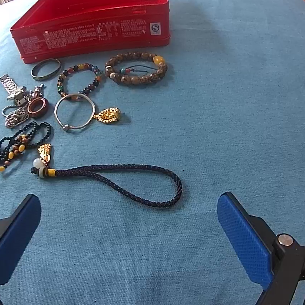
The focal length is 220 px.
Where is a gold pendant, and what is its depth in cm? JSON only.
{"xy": [108, 115], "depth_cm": 23.0}
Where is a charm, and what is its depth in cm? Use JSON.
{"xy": [122, 178], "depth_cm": 18.8}
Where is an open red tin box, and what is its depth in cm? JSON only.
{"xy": [92, 39], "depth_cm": 29.6}
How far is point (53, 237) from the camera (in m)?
0.161
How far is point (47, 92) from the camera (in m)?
0.271
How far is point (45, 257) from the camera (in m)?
0.151
